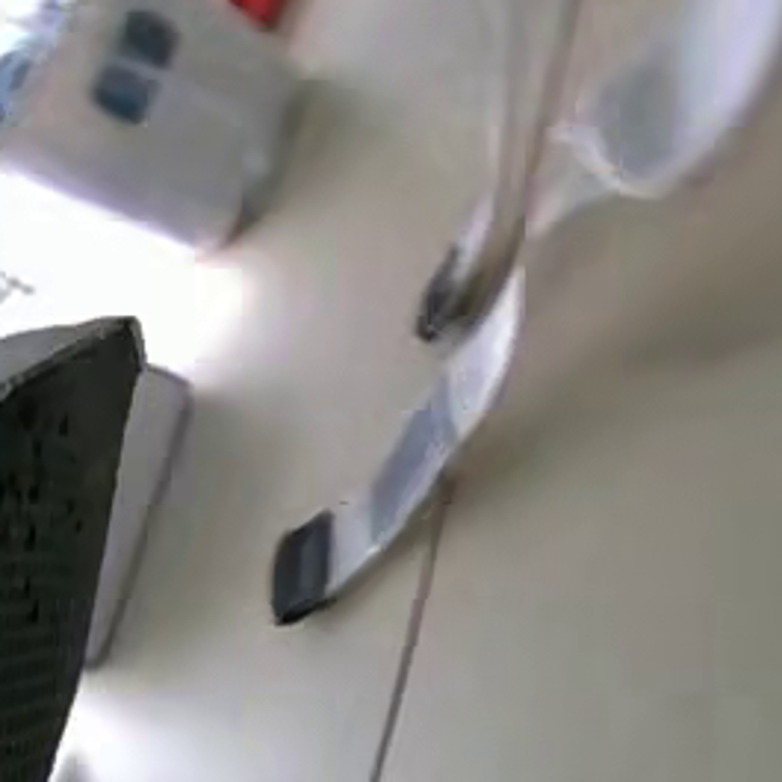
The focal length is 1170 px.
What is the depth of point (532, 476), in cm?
26.8
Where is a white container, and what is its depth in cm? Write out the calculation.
Pixel: (151, 98)
Endpoints: (28, 45), (263, 203)
Apparent size = sqrt((263 - 28)**2 + (203 - 45)**2) = 283 px
True size ~ 12.2 cm
Depth = focal length * true size / apparent size = 1170 * 12.2 / 283 = 50.4 cm
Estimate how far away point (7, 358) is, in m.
0.084
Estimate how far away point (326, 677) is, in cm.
29.8
